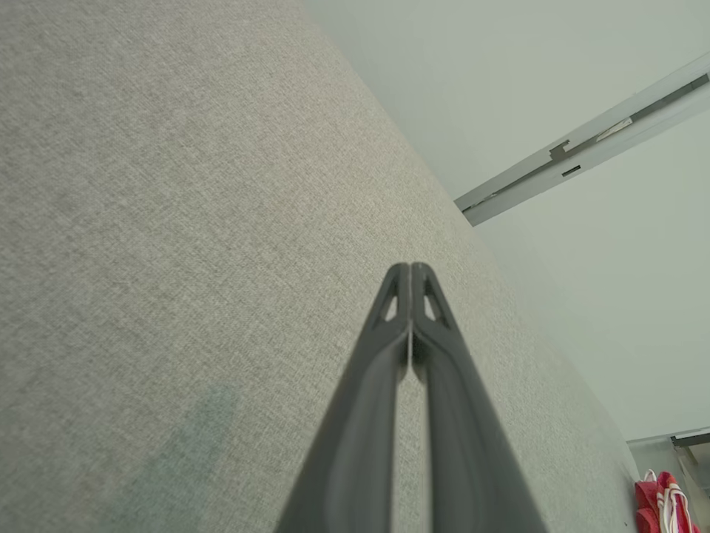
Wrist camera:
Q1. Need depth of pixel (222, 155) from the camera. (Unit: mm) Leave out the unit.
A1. 203

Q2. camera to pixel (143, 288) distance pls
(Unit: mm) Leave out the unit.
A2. 153

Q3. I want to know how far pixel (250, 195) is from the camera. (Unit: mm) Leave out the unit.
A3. 204

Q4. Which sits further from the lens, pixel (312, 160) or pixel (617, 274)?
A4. pixel (617, 274)

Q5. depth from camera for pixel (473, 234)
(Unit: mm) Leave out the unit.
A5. 429

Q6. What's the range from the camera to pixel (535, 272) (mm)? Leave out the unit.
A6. 783

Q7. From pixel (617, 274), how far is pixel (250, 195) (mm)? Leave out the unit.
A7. 822

